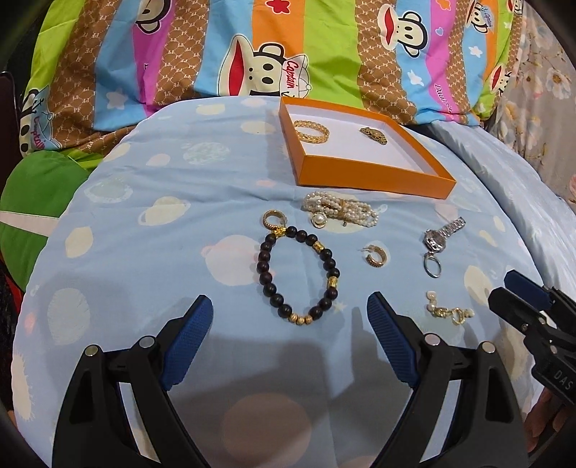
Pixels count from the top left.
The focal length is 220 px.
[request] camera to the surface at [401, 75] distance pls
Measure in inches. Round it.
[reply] 18 in.
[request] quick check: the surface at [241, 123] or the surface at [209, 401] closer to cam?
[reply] The surface at [209, 401].
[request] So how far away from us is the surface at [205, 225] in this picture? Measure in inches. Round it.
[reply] 6 in.
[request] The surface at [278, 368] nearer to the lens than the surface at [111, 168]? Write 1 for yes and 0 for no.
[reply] 1
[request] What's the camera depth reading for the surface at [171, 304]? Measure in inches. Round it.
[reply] 5 in.
